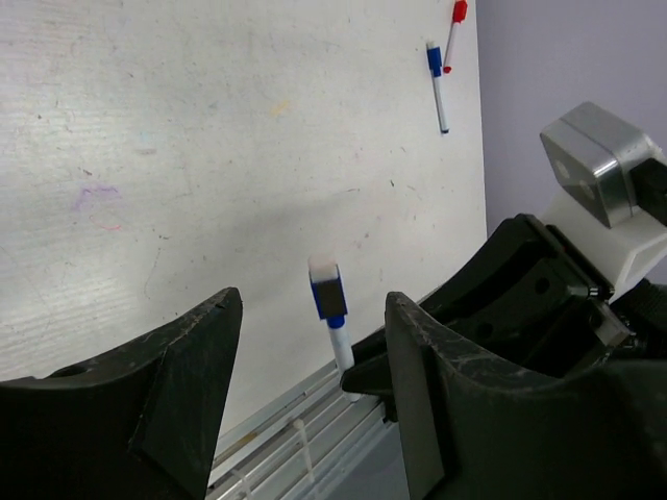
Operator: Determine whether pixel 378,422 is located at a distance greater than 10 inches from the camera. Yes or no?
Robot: Yes.
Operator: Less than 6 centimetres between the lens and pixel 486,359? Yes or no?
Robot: No.
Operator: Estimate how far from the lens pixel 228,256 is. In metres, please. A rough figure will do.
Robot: 0.30 metres.
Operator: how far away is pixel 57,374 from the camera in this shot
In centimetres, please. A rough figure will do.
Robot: 7 centimetres.
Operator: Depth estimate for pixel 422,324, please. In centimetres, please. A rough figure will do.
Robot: 11 centimetres.
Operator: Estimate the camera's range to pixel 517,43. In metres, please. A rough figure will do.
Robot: 0.61 metres.
